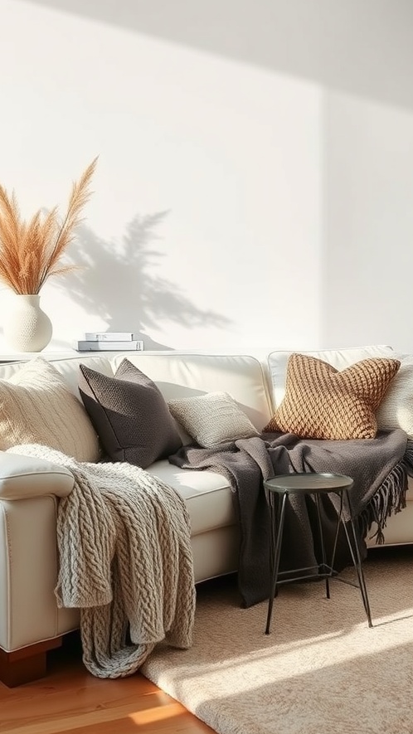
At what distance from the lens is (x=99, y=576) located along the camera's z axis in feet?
7.07

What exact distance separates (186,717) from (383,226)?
3.40 meters

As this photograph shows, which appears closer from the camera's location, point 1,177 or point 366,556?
point 366,556

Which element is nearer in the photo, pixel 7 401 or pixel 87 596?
pixel 87 596

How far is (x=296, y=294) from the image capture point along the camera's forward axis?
4479 mm

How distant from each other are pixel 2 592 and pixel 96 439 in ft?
3.01

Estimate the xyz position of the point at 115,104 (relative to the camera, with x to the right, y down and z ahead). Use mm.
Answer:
(-448, -1296, 4041)

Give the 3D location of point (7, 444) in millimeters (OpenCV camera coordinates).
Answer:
(-629, 246, 2587)

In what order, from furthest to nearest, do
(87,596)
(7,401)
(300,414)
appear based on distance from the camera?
1. (300,414)
2. (7,401)
3. (87,596)

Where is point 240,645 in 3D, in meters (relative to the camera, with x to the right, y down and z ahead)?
(0.10, 0.81, 2.38)

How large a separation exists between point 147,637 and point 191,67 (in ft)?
9.88

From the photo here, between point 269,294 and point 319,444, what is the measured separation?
1.35m

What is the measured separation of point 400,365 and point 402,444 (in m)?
0.56

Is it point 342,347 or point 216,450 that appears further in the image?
point 342,347

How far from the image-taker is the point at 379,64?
4.74 m

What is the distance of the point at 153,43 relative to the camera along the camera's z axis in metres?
4.12

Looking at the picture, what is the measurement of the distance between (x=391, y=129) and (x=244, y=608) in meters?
3.15

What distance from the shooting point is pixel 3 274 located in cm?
359

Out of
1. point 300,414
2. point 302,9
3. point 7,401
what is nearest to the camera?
point 7,401

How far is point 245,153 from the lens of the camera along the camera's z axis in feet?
14.3

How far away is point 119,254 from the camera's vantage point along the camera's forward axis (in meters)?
4.05

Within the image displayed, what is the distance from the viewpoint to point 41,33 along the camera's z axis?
3.86 meters

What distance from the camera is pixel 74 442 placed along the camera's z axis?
9.18 feet
